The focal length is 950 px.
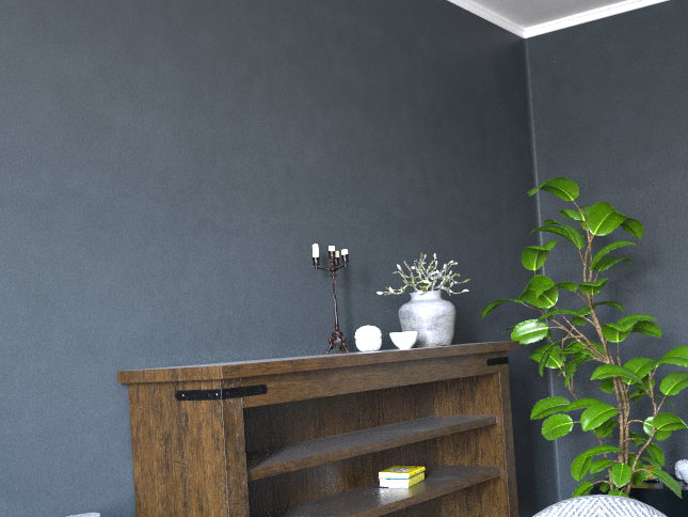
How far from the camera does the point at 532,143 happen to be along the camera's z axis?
18.6ft

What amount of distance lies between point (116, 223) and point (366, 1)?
189cm

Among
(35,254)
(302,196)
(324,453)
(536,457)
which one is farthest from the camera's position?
(536,457)

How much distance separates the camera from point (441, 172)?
476 cm

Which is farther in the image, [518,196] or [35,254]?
[518,196]

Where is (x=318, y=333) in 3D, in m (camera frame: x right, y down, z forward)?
(-0.10, 0.31, 3.82)

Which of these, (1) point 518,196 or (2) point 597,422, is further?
(1) point 518,196

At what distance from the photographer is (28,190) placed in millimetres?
2787

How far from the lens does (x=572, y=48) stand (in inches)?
219

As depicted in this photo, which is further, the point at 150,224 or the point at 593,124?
the point at 593,124

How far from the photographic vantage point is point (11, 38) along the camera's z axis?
2.80m

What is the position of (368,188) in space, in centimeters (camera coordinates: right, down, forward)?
(11, -31, 423)

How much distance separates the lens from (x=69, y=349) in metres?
2.84

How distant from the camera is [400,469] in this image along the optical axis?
3858mm

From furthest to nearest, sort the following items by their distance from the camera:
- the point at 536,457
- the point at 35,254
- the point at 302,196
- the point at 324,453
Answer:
the point at 536,457 → the point at 302,196 → the point at 324,453 → the point at 35,254

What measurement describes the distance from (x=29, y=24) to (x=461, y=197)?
2590mm

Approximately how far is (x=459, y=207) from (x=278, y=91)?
4.72ft

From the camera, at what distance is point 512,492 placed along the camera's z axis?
413 cm

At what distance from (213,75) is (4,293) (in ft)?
3.98

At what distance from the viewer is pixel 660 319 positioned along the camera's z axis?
518cm

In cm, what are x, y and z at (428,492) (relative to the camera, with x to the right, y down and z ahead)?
(33, 91, 364)

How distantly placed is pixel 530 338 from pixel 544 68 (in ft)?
6.31

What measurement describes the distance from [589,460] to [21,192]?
2.92 m
